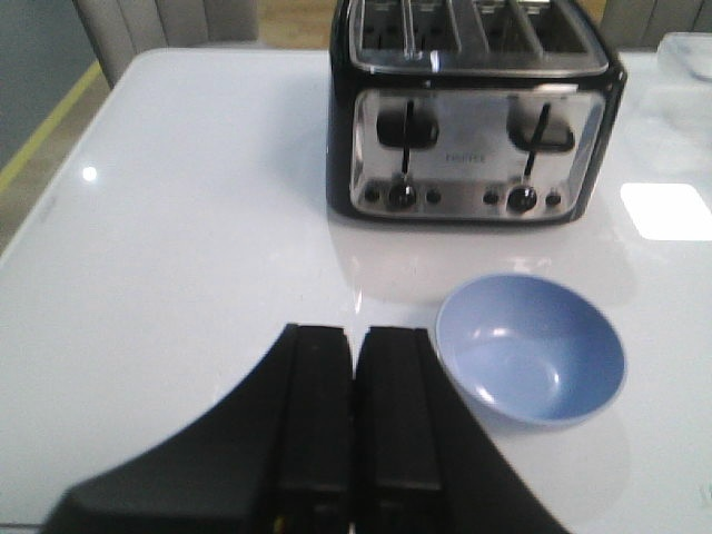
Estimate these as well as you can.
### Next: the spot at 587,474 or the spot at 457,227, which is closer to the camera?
spot at 587,474

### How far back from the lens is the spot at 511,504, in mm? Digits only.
68

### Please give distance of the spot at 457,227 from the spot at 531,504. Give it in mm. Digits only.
505

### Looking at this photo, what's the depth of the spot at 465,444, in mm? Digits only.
79

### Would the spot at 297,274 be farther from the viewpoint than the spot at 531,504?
yes

